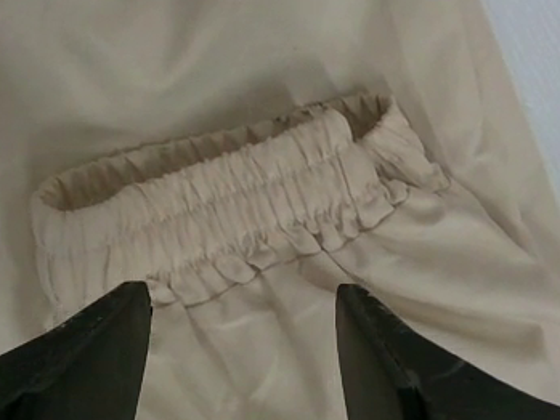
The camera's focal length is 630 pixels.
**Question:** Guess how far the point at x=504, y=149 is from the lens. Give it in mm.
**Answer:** 296

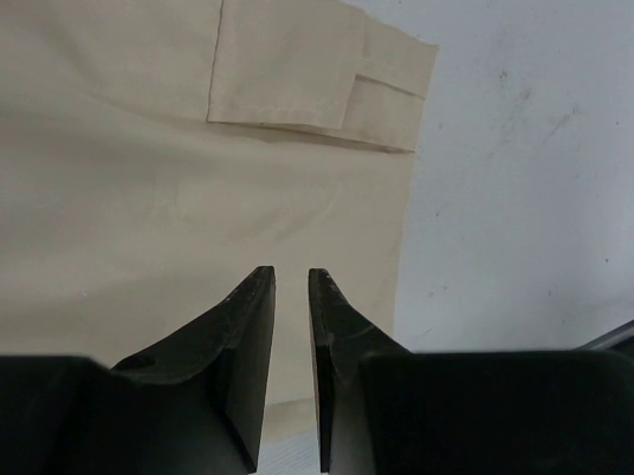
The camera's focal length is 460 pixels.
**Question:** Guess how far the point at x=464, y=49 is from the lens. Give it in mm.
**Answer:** 324

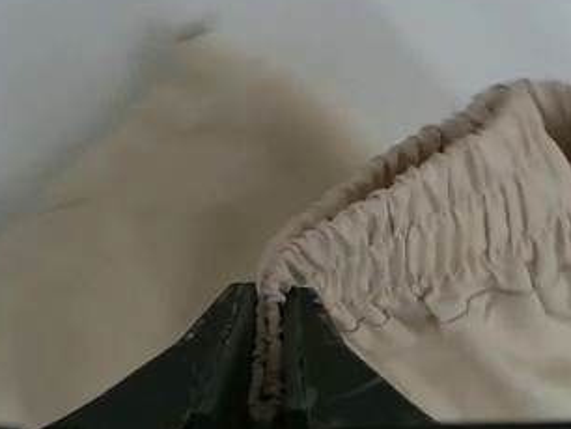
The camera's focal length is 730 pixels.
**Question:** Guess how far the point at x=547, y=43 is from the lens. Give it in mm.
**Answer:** 402

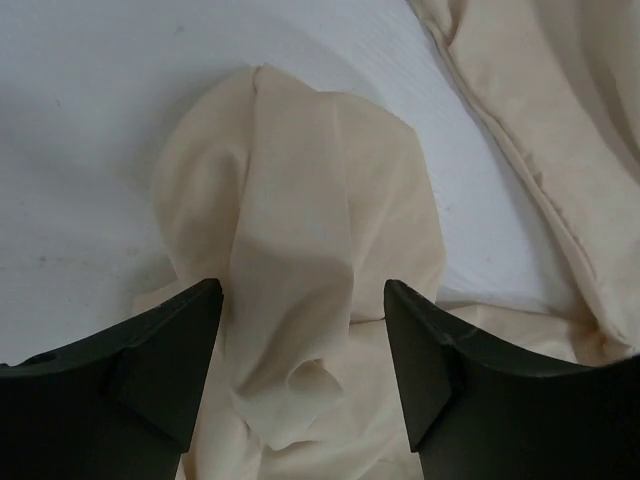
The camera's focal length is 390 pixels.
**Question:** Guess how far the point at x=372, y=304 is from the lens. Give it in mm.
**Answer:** 235

